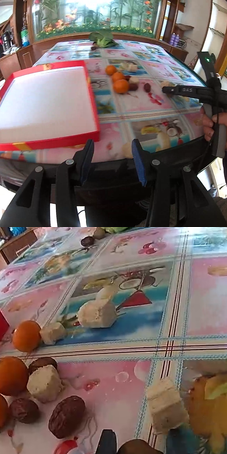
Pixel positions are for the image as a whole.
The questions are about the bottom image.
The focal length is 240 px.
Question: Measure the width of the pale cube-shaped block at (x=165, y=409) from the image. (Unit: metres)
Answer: approximately 0.018 metres

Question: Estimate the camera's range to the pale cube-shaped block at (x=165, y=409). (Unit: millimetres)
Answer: approximately 116 millimetres

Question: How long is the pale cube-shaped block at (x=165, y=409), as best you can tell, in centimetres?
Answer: approximately 2.7 centimetres

